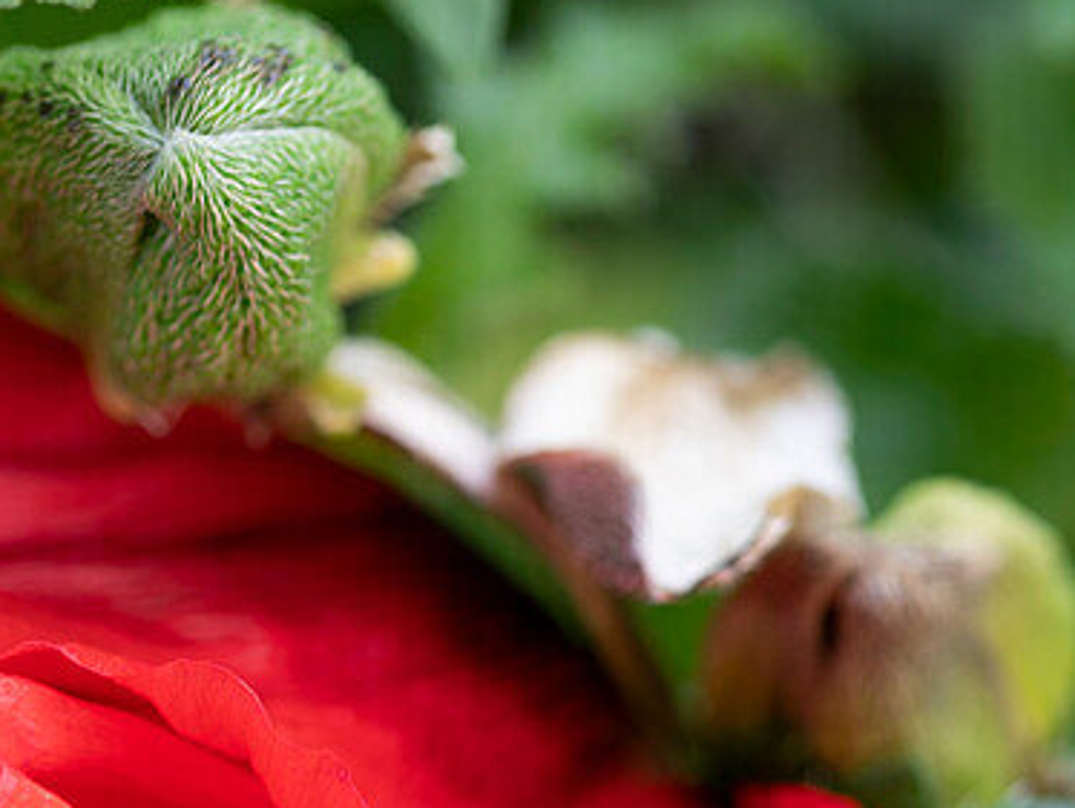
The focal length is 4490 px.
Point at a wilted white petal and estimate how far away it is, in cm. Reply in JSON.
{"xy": [674, 458], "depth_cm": 26.2}
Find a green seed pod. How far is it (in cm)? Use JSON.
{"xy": [185, 196], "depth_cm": 23.2}
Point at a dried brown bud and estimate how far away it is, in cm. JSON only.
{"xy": [906, 648], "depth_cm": 26.2}
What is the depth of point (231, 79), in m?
0.24
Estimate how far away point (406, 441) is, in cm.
25.7
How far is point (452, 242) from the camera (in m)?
0.33
